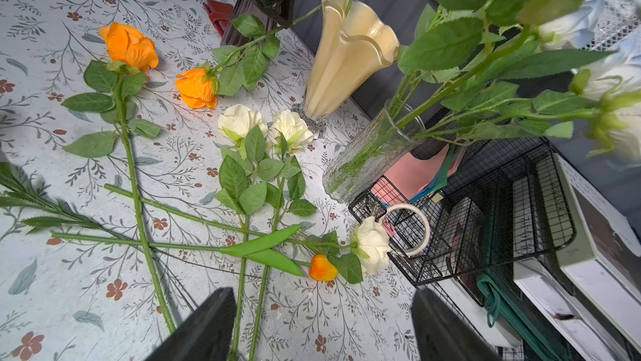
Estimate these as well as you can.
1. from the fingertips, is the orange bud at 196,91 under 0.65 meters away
yes
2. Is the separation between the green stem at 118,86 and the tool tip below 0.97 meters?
yes
